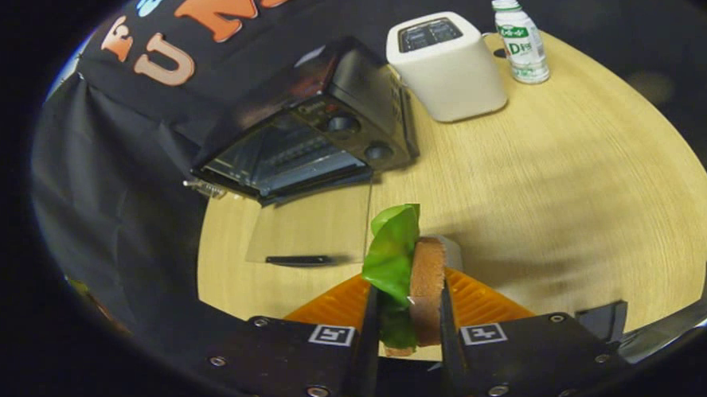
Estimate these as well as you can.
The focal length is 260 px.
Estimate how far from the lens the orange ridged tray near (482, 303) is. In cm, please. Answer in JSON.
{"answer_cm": 9.3}
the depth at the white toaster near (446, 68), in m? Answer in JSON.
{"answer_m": 0.246}
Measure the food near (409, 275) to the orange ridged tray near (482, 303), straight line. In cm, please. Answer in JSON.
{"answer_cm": 3.7}
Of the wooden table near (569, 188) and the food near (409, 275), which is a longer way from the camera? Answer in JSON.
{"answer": "wooden table"}
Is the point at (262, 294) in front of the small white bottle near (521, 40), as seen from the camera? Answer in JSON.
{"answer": false}
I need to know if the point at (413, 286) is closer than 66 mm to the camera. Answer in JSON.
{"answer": false}
